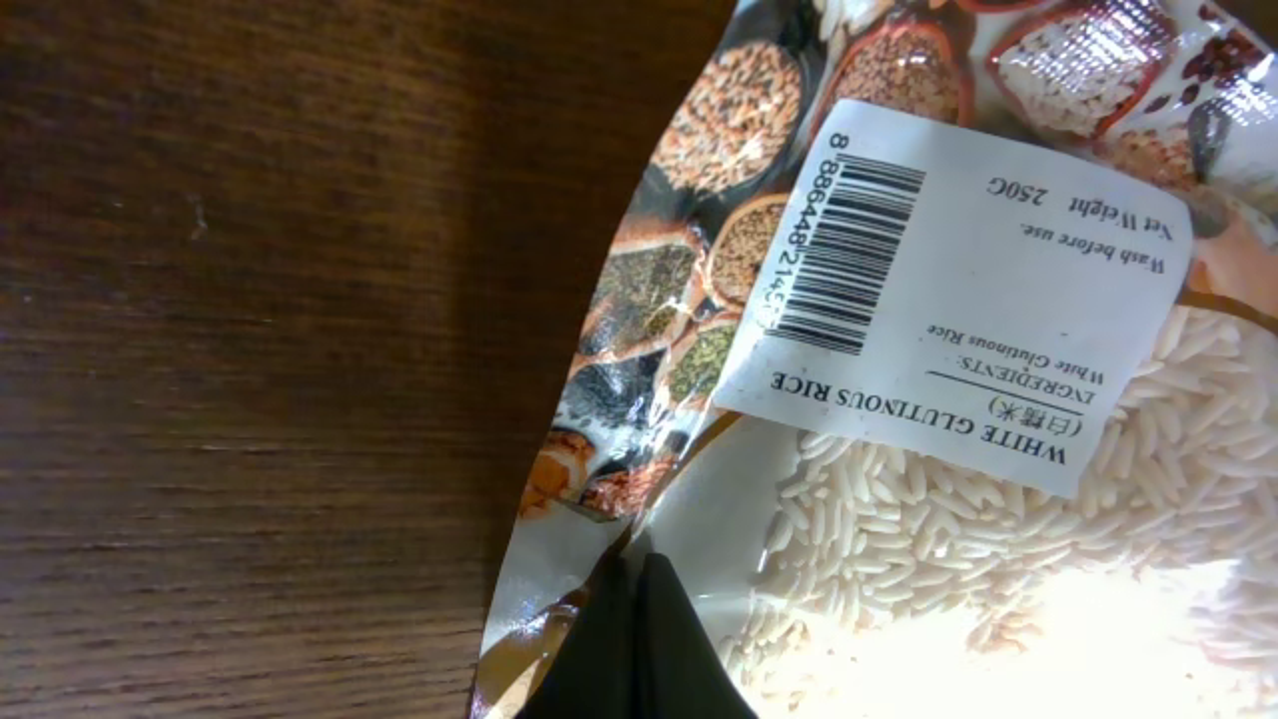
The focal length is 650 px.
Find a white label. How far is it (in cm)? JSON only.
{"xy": [979, 262], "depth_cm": 8.0}
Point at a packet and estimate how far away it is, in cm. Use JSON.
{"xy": [915, 412], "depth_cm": 8.2}
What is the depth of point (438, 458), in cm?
8.2
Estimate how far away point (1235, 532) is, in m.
0.09
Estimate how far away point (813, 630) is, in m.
0.09
